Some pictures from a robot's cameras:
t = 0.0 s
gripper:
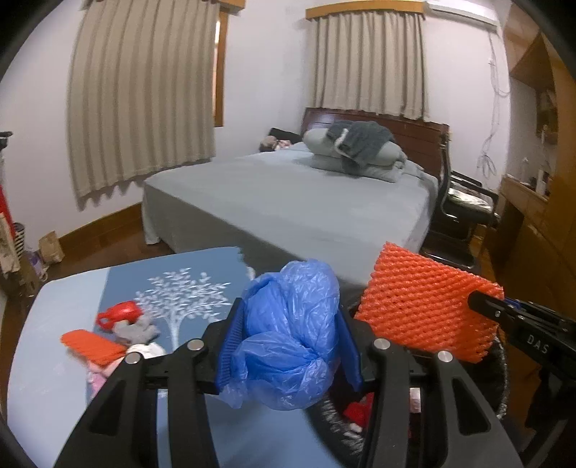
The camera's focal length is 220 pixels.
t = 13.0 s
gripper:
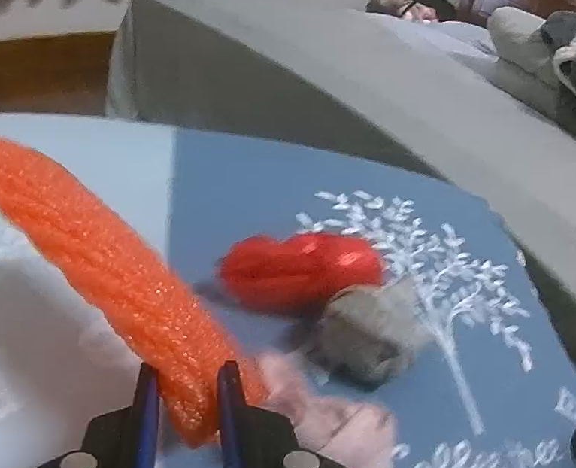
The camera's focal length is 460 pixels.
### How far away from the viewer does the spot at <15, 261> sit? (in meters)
The depth is 0.23 metres.

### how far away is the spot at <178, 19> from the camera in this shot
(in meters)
1.21 metres or so.

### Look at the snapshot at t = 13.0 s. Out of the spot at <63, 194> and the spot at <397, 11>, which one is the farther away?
The spot at <397, 11> lies farther out.

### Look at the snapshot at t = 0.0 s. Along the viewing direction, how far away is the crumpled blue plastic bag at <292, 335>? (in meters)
Looks like 0.09 metres.

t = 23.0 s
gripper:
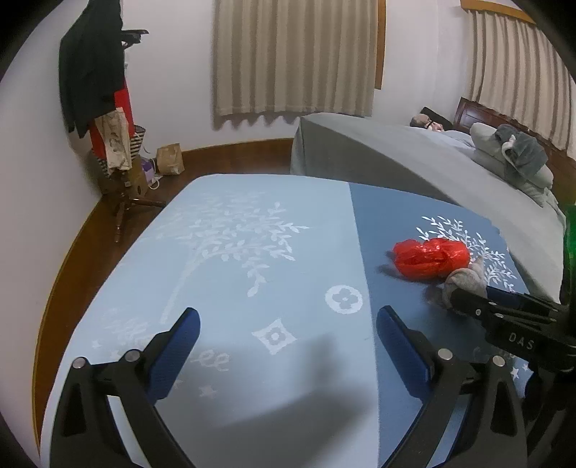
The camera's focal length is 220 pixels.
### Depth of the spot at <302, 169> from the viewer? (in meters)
Depth: 1.51 metres.

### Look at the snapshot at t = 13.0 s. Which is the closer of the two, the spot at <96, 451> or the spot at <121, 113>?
Pretty sure it's the spot at <96, 451>.

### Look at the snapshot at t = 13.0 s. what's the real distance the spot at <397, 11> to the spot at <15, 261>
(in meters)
About 2.83 metres.

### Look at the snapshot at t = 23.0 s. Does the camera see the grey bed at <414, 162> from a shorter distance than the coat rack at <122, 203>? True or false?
true

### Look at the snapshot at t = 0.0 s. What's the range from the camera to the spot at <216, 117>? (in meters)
I'd estimate 2.09 metres.

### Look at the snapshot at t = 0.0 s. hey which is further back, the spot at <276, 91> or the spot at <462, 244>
That's the spot at <276, 91>.

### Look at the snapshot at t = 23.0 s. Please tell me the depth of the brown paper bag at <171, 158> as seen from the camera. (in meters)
Around 1.53 metres.

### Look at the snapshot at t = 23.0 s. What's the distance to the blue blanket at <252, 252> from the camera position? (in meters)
Estimated at 0.23 metres.

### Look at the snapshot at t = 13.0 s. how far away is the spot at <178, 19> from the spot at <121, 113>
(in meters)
It comes to 0.44 metres.

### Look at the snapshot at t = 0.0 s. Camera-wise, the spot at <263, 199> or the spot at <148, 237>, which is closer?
The spot at <263, 199> is nearer.

